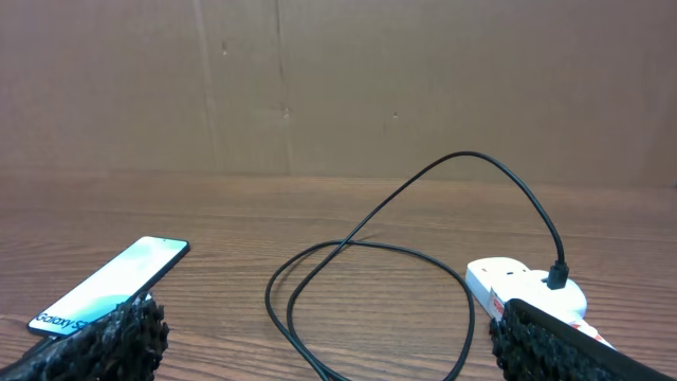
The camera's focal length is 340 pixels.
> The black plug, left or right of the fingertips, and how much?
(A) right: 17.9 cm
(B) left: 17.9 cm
A
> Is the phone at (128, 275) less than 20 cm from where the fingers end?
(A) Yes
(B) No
B
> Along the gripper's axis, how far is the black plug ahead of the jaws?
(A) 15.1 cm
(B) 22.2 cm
A
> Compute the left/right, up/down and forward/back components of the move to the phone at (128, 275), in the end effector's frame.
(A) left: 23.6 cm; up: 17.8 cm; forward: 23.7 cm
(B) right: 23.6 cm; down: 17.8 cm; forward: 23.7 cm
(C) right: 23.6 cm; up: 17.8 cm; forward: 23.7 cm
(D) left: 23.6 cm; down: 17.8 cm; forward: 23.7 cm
D
